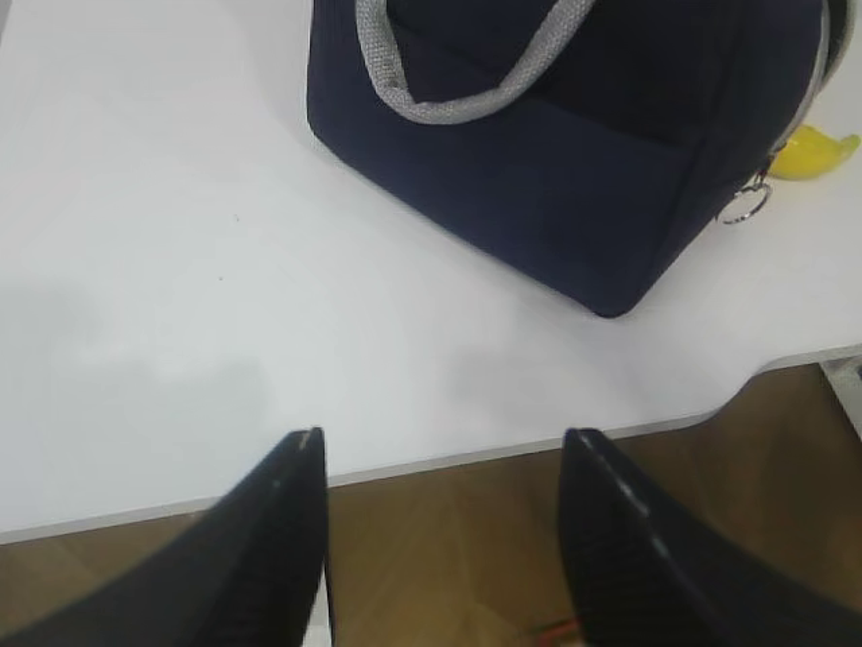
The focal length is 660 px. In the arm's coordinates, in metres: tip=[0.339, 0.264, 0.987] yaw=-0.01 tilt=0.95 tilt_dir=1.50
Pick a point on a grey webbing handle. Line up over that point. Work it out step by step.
Grey webbing handle: at (381, 54)
Where the gripper would land: (396, 623)
Offset right in the image ≈ -0.021 m
Offset up in the image ≈ 0.211 m
Image right, in the arm's axes = (cos(yaw), sin(yaw)) = (cos(-0.01), sin(-0.01)) = (1.000, -0.010)
Image up, in the arm's axes = (-sin(yaw), cos(yaw)) = (0.010, 1.000)
Move = offset right · image right + offset up · image up = -0.021 · (1.000, -0.010) + 0.211 · (0.010, 1.000) = (-0.019, 0.211) m
New position = tip + move = (0.339, 0.264) + (-0.019, 0.211) = (0.320, 0.475) m
Distance to move = √((-0.019)² + 0.211²) = 0.212 m
Lined up to begin with (within 0.02 m)? 0.212 ≥ 0.02, so no
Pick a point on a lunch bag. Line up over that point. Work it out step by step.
Lunch bag: at (573, 135)
Where the gripper would land: (396, 623)
Offset right in the image ≈ 0.063 m
Offset up in the image ≈ 0.179 m
Image right, in the arm's axes = (cos(yaw), sin(yaw)) = (cos(-0.01), sin(-0.01)) = (1.000, -0.010)
Image up, in the arm's axes = (-sin(yaw), cos(yaw)) = (0.010, 1.000)
Move = offset right · image right + offset up · image up = 0.063 · (1.000, -0.010) + 0.179 · (0.010, 1.000) = (0.065, 0.178) m
New position = tip + move = (0.339, 0.264) + (0.065, 0.178) = (0.404, 0.442) m
Distance to move = √(0.065² + 0.178²) = 0.189 m
Lined up to begin with (within 0.02 m)? 0.189 ≥ 0.02, so no
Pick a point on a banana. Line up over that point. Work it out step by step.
Banana: at (812, 154)
Where the gripper would land: (396, 623)
Offset right in the image ≈ 0.241 m
Offset up in the image ≈ 0.262 m
Image right, in the arm's axes = (cos(yaw), sin(yaw)) = (cos(-0.01), sin(-0.01)) = (1.000, -0.010)
Image up, in the arm's axes = (-sin(yaw), cos(yaw)) = (0.010, 1.000)
Move = offset right · image right + offset up · image up = 0.241 · (1.000, -0.010) + 0.262 · (0.010, 1.000) = (0.244, 0.260) m
New position = tip + move = (0.339, 0.264) + (0.244, 0.260) = (0.583, 0.524) m
Distance to move = √(0.244² + 0.260²) = 0.357 m
Lined up to begin with (within 0.02 m)? 0.357 ≥ 0.02, so no
